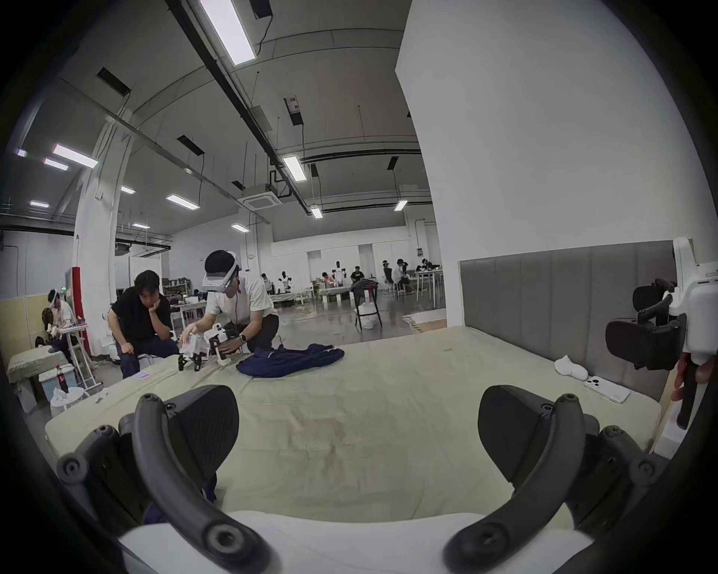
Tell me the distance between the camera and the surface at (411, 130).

5.25 m

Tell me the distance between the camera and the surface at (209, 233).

7.66 m

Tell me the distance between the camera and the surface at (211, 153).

4.58 m

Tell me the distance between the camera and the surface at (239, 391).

0.64 m

